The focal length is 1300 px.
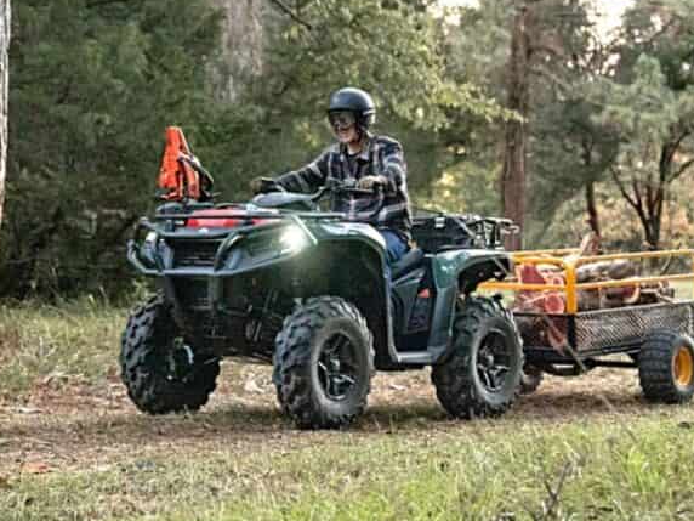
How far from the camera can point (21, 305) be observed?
46.8ft

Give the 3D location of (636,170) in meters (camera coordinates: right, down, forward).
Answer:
(8.00, -2.48, 35.63)

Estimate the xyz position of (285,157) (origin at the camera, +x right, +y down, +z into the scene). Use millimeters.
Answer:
(-758, -1279, 16087)

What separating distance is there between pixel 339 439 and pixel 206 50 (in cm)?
956

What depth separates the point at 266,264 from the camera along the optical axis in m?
7.15

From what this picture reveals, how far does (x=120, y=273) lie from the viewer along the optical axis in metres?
15.5

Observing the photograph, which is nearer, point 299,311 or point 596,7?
point 299,311

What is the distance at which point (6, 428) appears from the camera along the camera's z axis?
7565 mm

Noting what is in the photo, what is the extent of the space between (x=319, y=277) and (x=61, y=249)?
794 centimetres

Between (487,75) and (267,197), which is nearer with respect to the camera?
(267,197)

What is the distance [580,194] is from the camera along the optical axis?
1755 inches

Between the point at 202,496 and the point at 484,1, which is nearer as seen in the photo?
the point at 202,496

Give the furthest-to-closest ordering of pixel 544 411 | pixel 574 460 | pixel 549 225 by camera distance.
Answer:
pixel 549 225 → pixel 544 411 → pixel 574 460

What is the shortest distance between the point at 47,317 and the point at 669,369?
21.4 feet

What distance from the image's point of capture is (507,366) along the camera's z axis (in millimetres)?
8561

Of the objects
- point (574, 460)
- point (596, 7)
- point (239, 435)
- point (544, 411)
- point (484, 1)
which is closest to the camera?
point (574, 460)

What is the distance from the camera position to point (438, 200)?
3842cm

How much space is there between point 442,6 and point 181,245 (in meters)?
15.3

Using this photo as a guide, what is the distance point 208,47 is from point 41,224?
115 inches

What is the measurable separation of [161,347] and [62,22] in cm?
678

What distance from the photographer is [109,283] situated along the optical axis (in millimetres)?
15441

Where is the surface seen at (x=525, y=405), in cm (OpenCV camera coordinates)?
(126, 102, 918)

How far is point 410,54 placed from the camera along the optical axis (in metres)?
15.5
